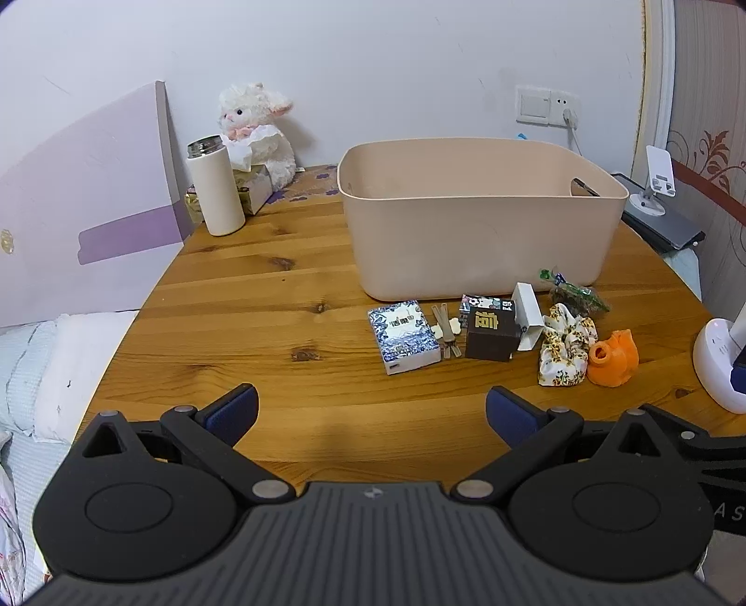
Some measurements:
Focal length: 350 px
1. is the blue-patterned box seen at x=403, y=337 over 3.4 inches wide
No
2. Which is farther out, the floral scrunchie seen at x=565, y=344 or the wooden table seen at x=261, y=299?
The wooden table is deeper.
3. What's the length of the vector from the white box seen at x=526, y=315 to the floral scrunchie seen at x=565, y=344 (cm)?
I get 4.5 centimeters.
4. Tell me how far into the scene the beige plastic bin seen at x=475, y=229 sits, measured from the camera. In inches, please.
I'd estimate 11.3 inches.
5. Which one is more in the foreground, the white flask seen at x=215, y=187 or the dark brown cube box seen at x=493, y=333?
The dark brown cube box is the nearer one.
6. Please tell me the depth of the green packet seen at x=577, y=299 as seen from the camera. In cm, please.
Its depth is about 29.1 centimeters.
